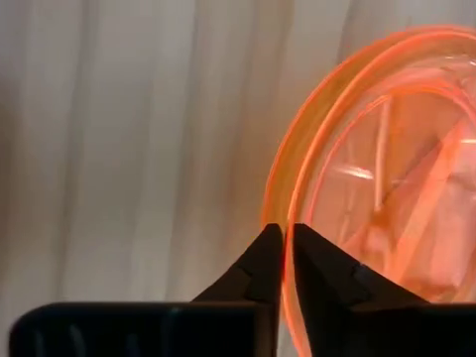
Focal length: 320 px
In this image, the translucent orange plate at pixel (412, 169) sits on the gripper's right.
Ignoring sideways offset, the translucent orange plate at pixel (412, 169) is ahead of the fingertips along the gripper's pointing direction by 4.5 centimeters.
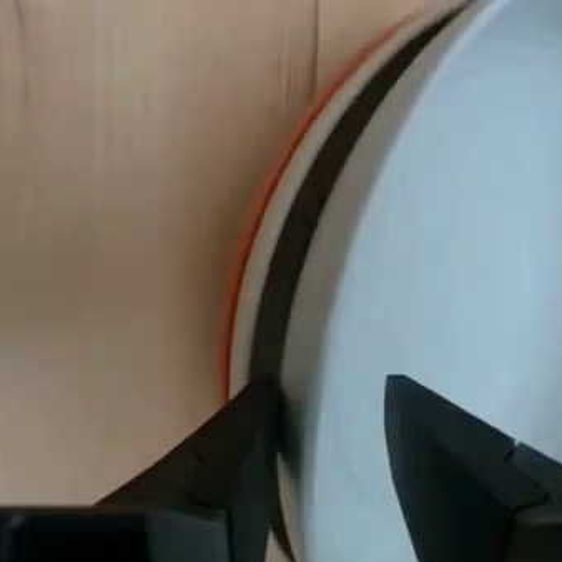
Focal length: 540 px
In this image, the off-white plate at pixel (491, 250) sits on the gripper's right.
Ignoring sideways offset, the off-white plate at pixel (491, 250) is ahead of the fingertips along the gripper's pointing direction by 8.7 centimeters.
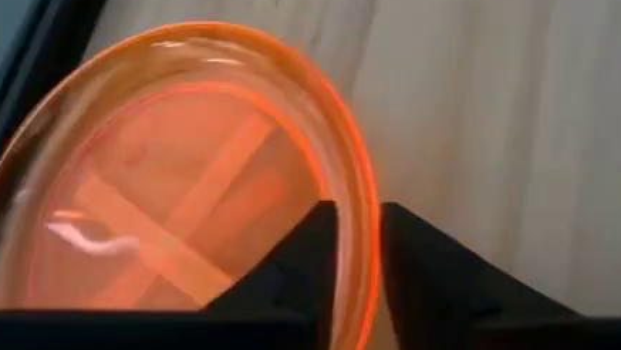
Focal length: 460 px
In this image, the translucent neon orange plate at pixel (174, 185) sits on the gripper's left.
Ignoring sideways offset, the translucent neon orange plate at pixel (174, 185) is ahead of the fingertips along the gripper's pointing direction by 4.4 centimeters.
